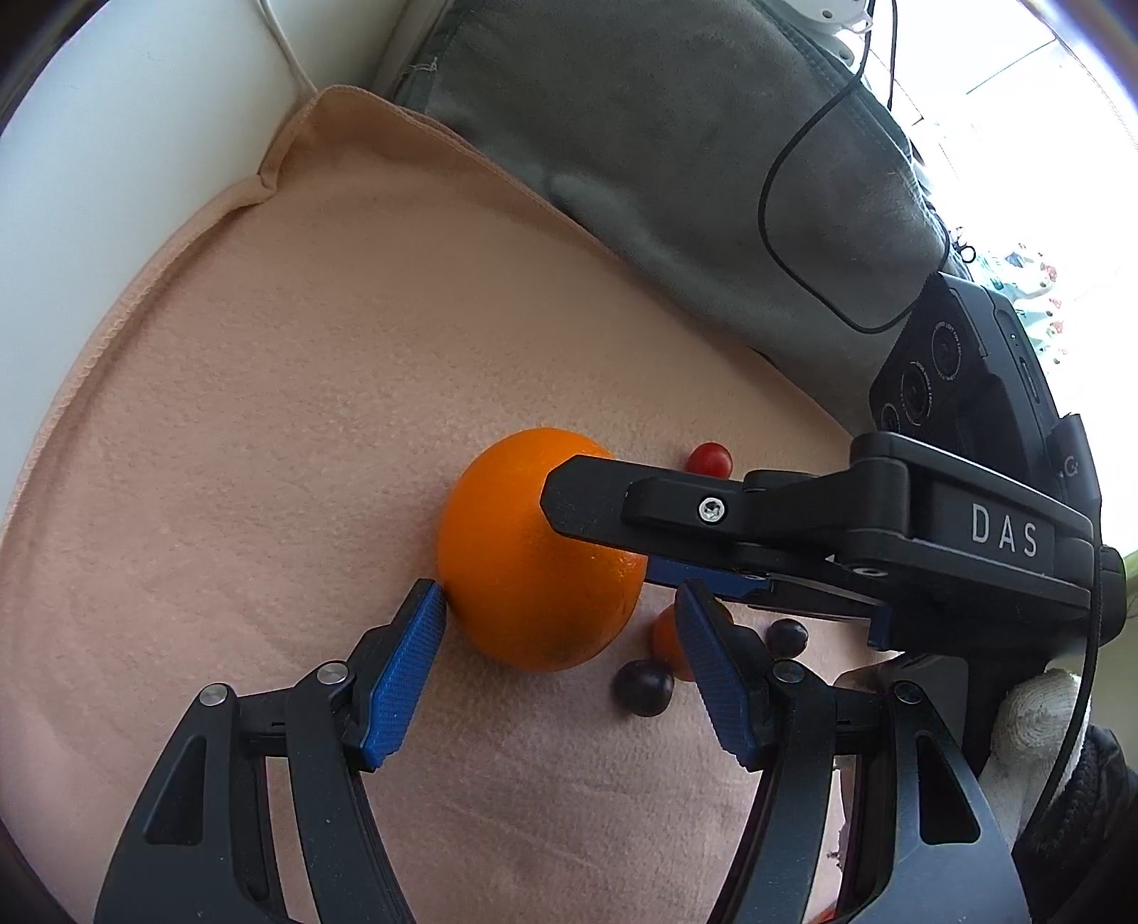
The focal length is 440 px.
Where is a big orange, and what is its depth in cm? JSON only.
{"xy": [535, 598], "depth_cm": 10.3}
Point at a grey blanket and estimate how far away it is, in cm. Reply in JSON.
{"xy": [649, 116], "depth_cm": 16.9}
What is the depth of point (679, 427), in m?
0.231
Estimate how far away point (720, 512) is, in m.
0.075
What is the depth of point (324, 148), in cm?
14.5
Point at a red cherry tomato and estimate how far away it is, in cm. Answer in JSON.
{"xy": [709, 460], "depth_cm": 21.1}
